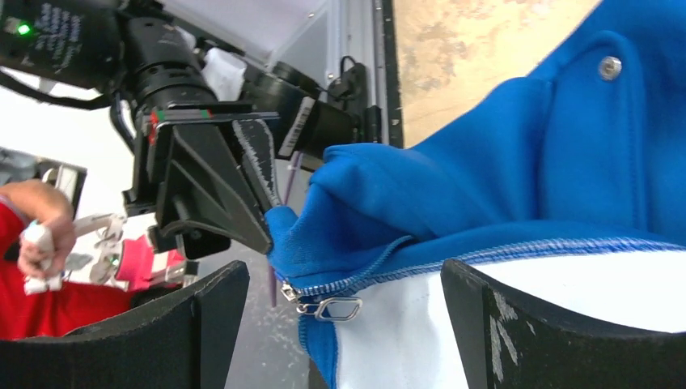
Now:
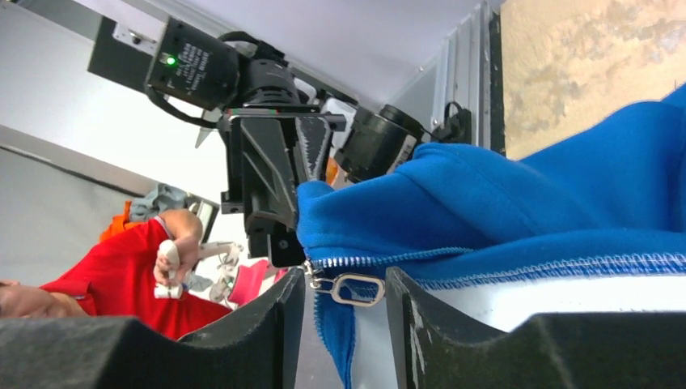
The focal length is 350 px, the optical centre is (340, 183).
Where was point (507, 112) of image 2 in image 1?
[401, 68]
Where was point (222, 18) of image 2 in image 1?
out of view
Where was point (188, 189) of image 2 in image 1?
[39, 154]
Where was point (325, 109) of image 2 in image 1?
[206, 60]
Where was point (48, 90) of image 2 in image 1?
out of view
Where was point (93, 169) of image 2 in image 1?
out of view
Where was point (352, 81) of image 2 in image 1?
[234, 25]
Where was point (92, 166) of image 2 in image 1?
out of view
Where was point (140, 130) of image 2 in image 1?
out of view
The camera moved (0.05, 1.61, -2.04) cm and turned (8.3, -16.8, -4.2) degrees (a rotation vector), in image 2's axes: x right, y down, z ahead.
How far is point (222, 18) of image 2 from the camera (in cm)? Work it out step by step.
Match in image 1: out of view, so can't triangulate
Depth by eye ~ 65.9 cm
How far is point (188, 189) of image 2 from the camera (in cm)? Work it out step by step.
Match in image 1: (39, 154)
Lens distortion: small
Corrected for the turn = (39, 154) rotated by (-8.3, 16.8, 4.2) degrees = (186, 191)
Shift in x = 186 - 188 = -2 px, too small to triangulate
Depth by eye ~ 251.2 cm
